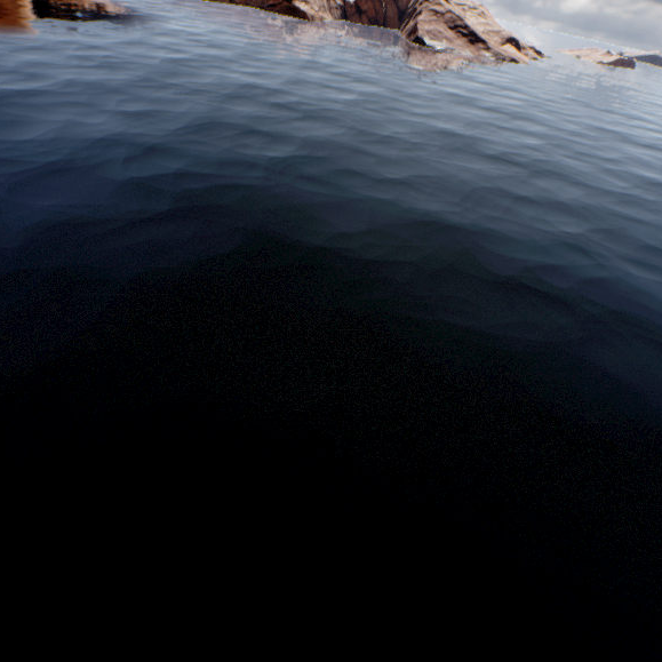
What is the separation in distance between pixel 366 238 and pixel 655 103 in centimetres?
9519

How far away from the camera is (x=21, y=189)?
1783 centimetres

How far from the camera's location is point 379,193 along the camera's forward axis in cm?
2291

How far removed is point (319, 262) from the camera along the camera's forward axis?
655 inches

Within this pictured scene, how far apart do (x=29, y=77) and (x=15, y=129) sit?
1191 centimetres

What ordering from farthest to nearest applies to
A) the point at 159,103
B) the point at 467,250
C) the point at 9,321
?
the point at 159,103 → the point at 467,250 → the point at 9,321

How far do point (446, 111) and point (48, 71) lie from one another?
38105 millimetres

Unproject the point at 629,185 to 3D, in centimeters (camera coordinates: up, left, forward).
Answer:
(1273, -2615, 3134)

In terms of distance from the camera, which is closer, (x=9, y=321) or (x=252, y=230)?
(x=9, y=321)

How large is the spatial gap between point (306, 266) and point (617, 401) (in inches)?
514

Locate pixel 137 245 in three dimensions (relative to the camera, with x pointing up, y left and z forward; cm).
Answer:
(362, 812, 1582)

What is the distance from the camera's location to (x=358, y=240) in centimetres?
1848

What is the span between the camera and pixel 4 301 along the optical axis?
41.4 feet

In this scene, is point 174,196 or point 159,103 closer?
point 174,196

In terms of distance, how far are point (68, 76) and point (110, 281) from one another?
29.3 m

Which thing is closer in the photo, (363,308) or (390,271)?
(363,308)

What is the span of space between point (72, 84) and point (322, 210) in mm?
25672

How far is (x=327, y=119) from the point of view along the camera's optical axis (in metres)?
32.9

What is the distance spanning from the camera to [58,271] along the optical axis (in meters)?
14.0

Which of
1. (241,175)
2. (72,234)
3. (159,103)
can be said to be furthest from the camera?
(159,103)

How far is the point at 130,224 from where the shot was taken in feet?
55.3

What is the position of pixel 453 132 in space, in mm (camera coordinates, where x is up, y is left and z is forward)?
(19397, -11969, 35632)

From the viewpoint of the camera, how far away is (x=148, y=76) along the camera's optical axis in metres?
34.8
